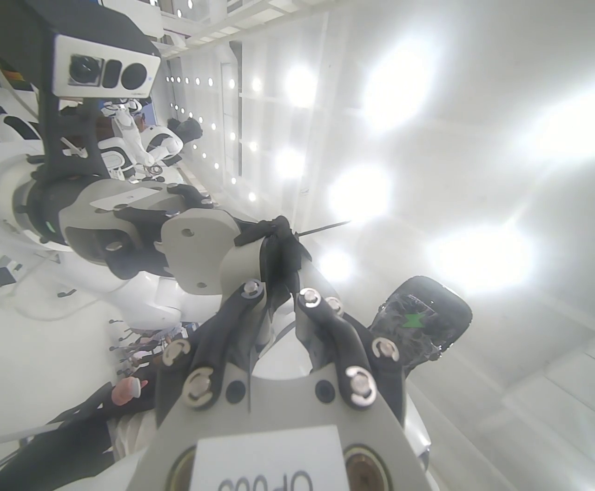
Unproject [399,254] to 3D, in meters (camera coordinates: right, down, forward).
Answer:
(2.401, 0.215, 4.367)

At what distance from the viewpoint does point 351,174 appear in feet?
15.152

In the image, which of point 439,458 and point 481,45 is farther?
point 439,458

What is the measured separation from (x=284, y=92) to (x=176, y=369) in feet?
20.959

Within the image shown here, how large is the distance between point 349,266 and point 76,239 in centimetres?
551.9

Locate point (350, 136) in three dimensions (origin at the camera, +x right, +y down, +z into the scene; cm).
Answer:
(137.2, -228.6, 443.3)

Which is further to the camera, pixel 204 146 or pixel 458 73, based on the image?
pixel 204 146

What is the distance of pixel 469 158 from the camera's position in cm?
319.8

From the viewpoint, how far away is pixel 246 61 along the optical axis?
18.491ft

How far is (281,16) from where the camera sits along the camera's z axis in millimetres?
4749

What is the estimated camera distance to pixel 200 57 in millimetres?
6611

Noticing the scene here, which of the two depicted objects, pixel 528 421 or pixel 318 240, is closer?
pixel 528 421

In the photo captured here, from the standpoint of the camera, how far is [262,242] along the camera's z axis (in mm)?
116

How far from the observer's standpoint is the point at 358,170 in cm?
449.6

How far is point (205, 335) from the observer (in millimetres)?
76

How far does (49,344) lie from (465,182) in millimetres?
5421

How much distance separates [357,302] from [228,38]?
8046mm

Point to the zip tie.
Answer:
[325,228]
